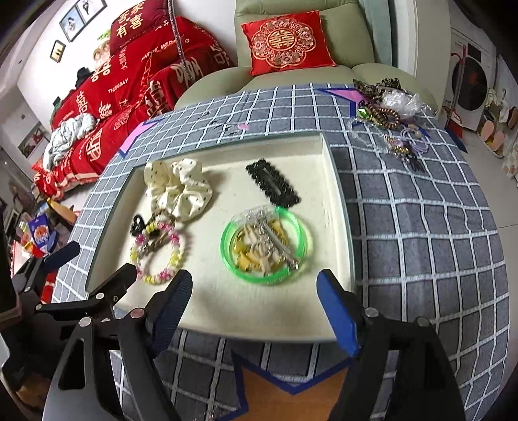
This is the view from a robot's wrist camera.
(1) Planning a pinch grasp on the black hair clip: how wide is it? [m]
Solution: approx. 0.030 m
(2) Compare the green dish with the black hair clip: which one is closer to the camera?
Solution: the green dish
(3) Not the pixel distance, the real one: how far is the black hair clip at pixel (272, 186) from the green dish at pixel (264, 244)? [m]
Solution: approx. 0.070 m
